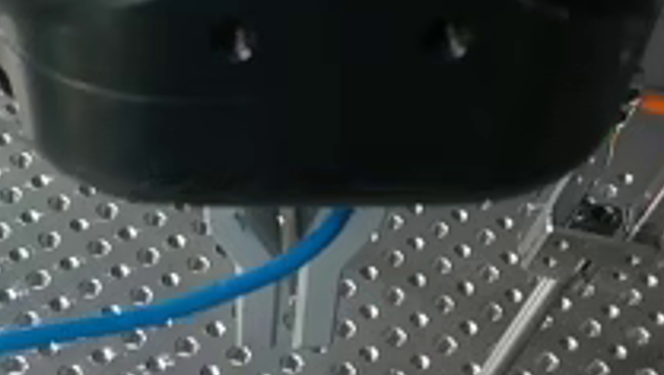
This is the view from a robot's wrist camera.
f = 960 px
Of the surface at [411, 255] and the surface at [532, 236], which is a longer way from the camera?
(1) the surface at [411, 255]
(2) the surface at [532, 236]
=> (1) the surface at [411, 255]
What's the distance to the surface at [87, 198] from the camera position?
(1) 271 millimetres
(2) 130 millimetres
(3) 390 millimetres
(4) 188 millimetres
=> (3) 390 millimetres
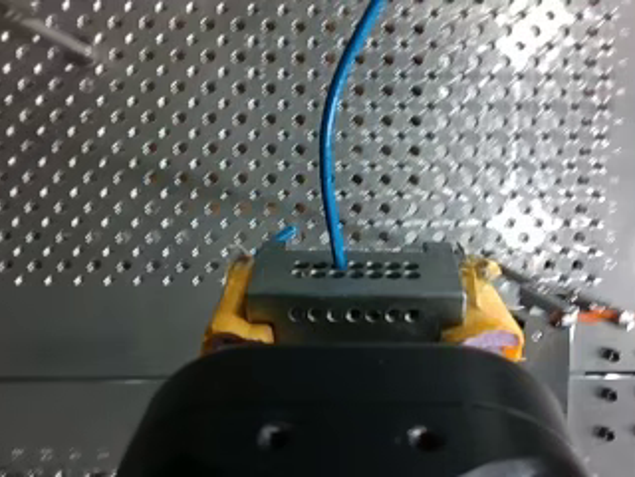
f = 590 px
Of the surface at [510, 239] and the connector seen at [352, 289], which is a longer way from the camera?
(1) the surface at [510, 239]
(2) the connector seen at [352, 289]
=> (1) the surface at [510, 239]
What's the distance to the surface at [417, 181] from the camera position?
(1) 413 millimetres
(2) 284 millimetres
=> (1) 413 millimetres
